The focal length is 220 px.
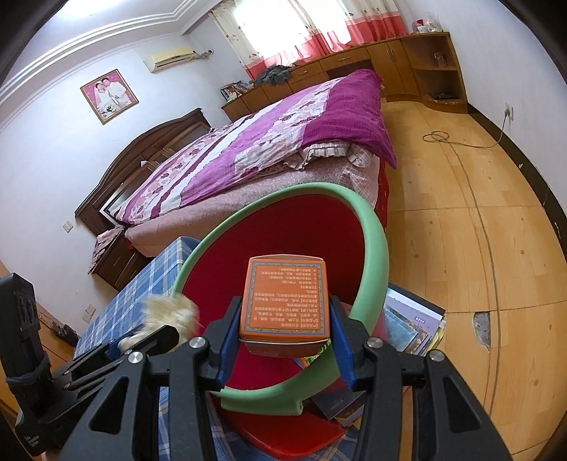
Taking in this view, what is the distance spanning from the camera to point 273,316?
10.0 cm

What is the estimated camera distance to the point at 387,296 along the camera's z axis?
0.38 metres

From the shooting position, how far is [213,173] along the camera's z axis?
2.660 feet

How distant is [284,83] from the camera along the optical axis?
2.30 metres

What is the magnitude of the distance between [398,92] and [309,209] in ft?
8.62

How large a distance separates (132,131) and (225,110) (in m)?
1.62

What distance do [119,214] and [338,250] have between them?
2029 mm

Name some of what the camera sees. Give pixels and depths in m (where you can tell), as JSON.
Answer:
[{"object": "cable", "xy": [465, 145]}, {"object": "orange box", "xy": [284, 298], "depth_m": 0.106}]

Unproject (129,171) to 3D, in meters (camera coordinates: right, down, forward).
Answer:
(-1.617, -0.783, 1.746)

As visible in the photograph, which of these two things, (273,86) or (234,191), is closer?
(234,191)

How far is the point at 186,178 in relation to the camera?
1.24 meters

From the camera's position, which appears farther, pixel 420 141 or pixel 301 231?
pixel 420 141

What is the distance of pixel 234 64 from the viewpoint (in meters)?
2.47

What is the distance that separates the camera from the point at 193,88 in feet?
7.79

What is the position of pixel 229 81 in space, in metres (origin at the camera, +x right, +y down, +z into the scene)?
(-0.915, -2.739, 2.752)

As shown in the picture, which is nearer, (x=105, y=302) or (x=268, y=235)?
(x=268, y=235)

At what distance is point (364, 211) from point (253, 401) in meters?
0.17

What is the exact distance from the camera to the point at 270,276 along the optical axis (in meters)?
0.11
